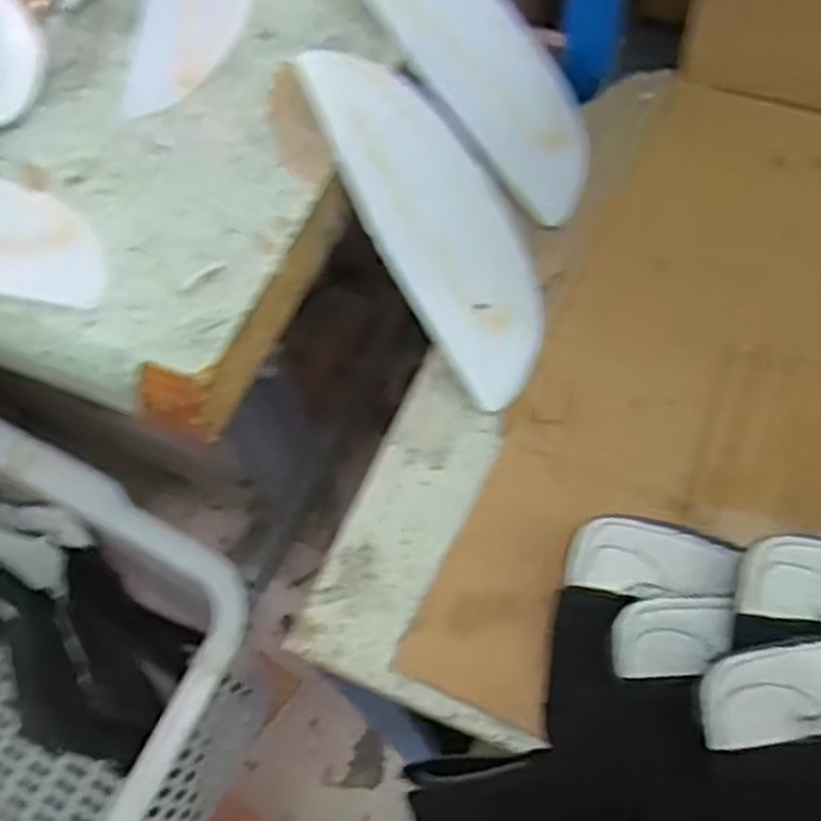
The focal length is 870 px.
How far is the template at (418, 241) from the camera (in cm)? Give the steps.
Endpoints: (309, 50), (512, 403)
Real size ≈ 22.0 cm
Apparent size = √((512 - 309)² + (403 - 50)²) = 407 px
Distance = focal length · real size / apparent size = 870 · 22.0 / 407 = 47.0 cm
